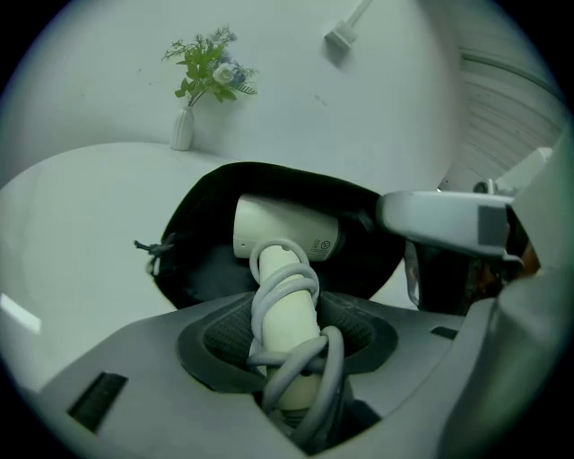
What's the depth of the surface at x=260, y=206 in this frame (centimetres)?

11.2

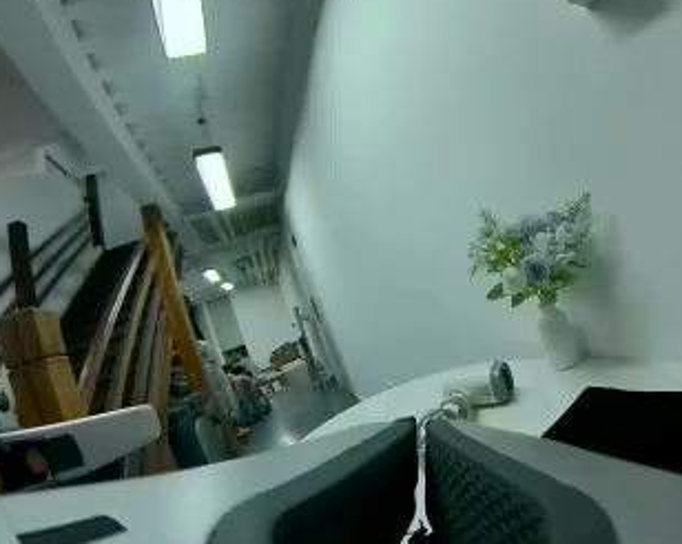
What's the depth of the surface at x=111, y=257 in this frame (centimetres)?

384.3

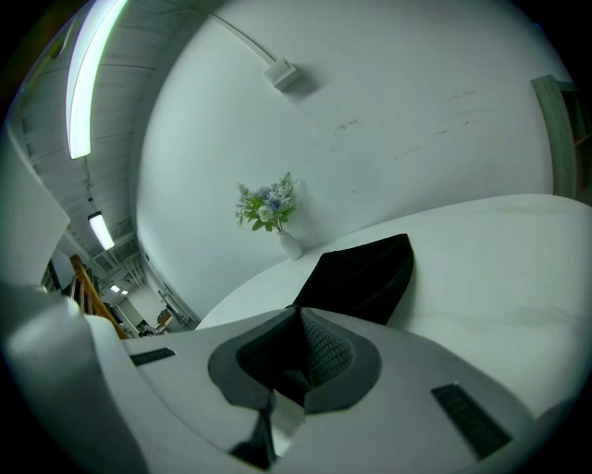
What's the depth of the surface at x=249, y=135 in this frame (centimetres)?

45.2

